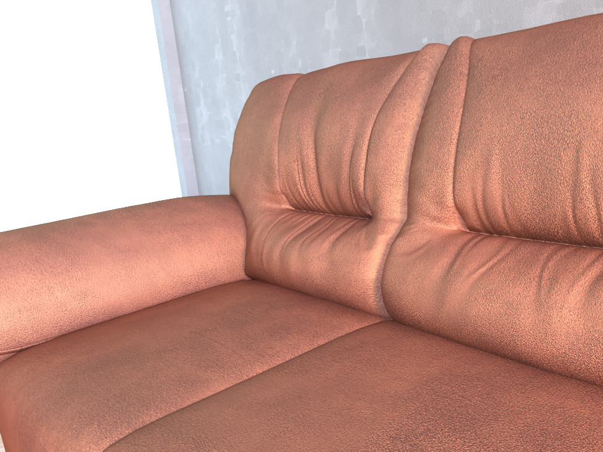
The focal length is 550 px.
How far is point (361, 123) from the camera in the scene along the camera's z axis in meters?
1.19

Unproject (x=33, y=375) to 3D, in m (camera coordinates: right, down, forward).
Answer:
(-0.49, 0.27, 1.02)

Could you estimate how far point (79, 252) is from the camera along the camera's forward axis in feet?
4.22

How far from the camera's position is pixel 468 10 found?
2050 millimetres

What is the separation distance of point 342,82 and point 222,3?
7.47ft

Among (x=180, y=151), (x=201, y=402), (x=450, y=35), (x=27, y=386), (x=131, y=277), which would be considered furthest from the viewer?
(x=180, y=151)

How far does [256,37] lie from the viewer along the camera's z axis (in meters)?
3.09

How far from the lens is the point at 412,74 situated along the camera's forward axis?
3.75 ft

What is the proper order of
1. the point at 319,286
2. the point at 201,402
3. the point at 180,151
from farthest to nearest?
the point at 180,151 > the point at 319,286 > the point at 201,402

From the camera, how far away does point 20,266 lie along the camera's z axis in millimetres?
1207

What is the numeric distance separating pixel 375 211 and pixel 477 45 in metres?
0.37

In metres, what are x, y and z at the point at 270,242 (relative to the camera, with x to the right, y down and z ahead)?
(-0.08, 0.04, 1.34)

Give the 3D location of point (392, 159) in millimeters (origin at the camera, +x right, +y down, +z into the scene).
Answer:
(183, -134, 1116)

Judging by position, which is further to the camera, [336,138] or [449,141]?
[336,138]

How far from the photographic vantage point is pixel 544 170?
2.82ft

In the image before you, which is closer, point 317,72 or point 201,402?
point 201,402

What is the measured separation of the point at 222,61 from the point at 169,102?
0.67 meters

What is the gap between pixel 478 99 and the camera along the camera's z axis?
3.19 feet

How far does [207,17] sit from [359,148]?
2.62 metres

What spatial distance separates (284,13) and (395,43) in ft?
2.56

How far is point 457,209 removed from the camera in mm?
1009

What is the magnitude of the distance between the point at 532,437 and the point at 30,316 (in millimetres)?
1005

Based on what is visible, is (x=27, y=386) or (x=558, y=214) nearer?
(x=558, y=214)
